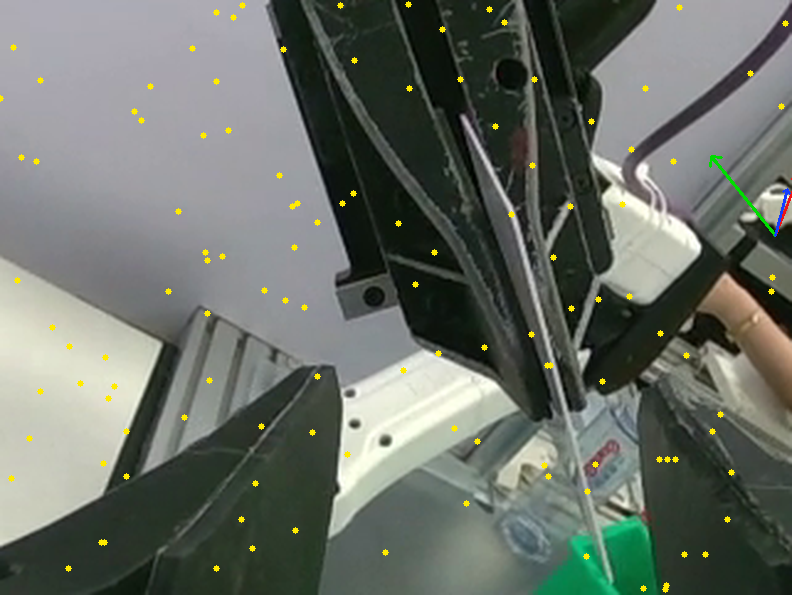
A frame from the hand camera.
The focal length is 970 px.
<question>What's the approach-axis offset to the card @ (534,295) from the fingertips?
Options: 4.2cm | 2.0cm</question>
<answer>4.2cm</answer>
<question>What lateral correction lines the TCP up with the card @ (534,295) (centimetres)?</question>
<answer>Right by 1.0cm</answer>
